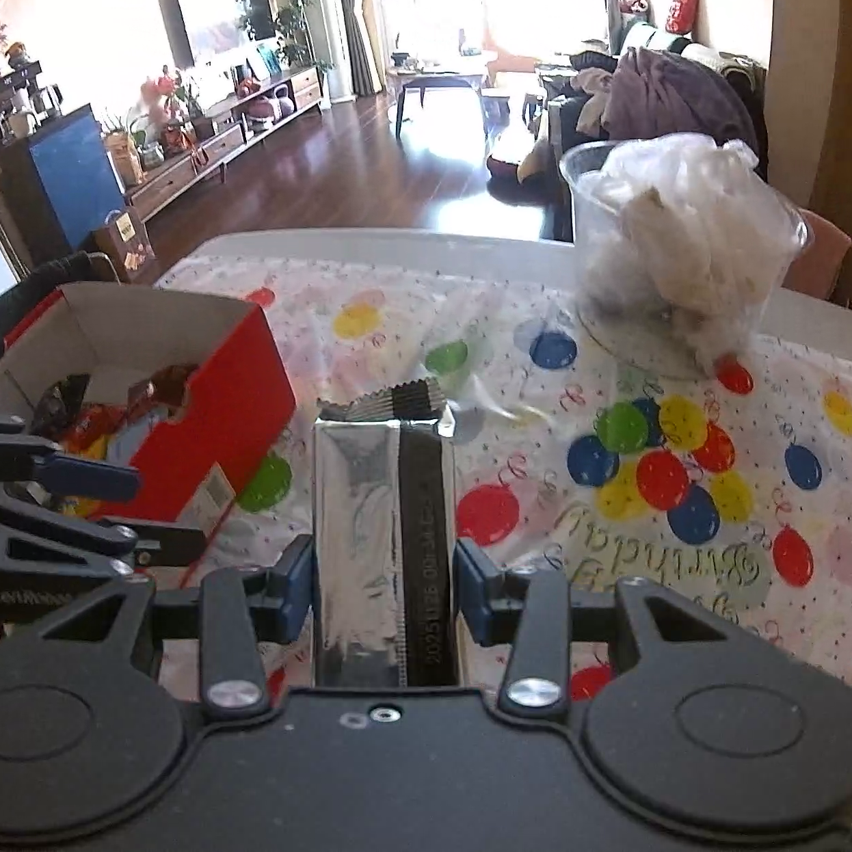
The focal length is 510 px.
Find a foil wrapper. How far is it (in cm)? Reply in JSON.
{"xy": [383, 476], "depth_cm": 14.2}
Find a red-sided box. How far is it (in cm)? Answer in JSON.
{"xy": [117, 334], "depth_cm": 45.6}
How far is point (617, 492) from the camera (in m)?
0.331
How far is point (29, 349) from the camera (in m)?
0.417
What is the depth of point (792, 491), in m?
0.302
